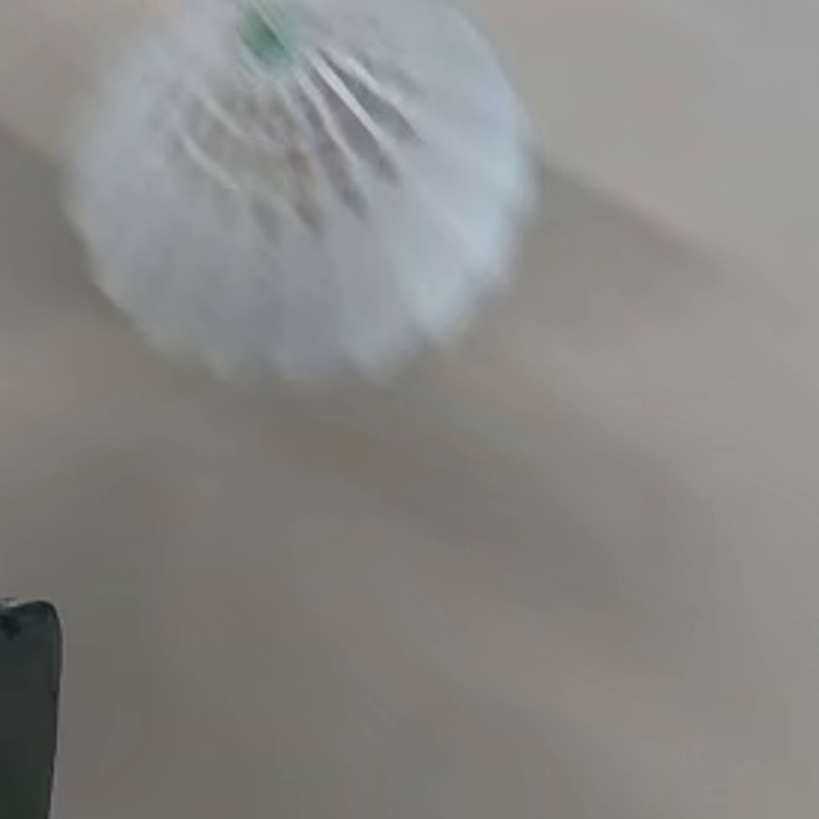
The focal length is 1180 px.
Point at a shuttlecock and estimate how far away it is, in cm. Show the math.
Location: (306, 177)
Endpoints: (144, 331), (464, 22)
Span in pixels = √((464 − 144)² + (331 − 22)²) = 445 px
True span ≈ 7.0 cm
Distance = focal length × true span ÷ span in pixels = 1180 × 7.0 ÷ 445 = 18.6 cm
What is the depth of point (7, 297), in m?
0.185
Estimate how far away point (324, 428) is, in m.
0.177
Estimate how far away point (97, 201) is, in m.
0.195
